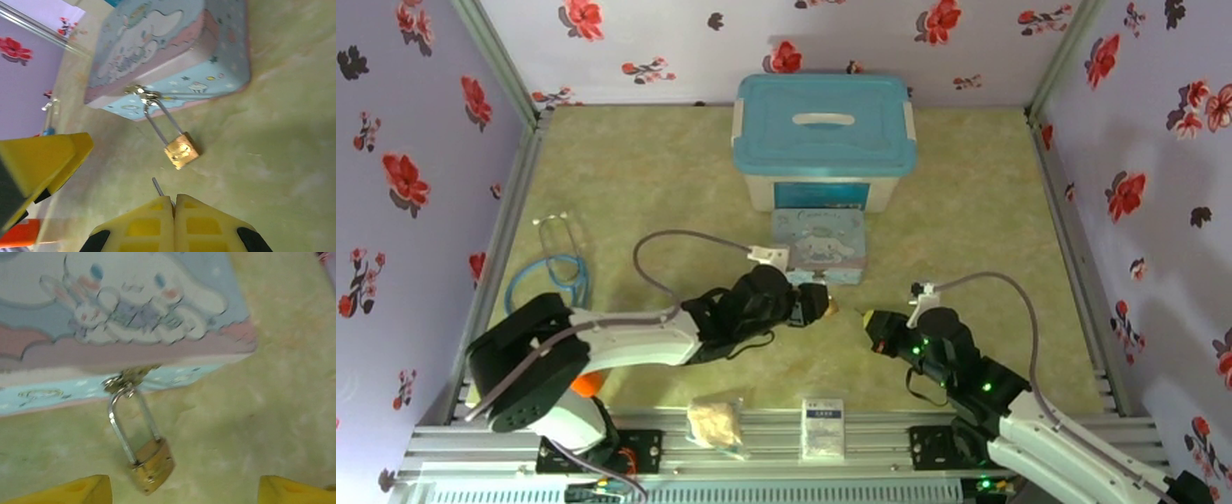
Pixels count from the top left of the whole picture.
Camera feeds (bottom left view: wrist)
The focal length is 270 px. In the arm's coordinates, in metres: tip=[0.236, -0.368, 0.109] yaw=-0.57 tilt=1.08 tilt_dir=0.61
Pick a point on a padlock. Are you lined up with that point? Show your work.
Padlock: pixel (150, 465)
Going straight down, the gripper lands at: (97, 488)
Gap right in the picture ≈ 0.025 m
Gap up in the picture ≈ 0.013 m
Picture right, in the arm's axes = (cos(yaw), sin(yaw)) = (cos(-0.57), sin(-0.57)) = (0.842, -0.540)
Picture up, in the arm's axes = (-sin(yaw), cos(yaw)) = (0.540, 0.842)
Move = gap right × picture right + gap up × picture up = 0.025 × (0.842, -0.540) + 0.013 × (0.540, 0.842) = (0.028, -0.003) m
Target = tip + move = (0.236, -0.368) + (0.028, -0.003) = (0.264, -0.371) m
Length of the move = √(0.028² + (-0.003)²) = 0.028 m
Lined up (within 0.02 m)? 0.028 ≥ 0.02, so no
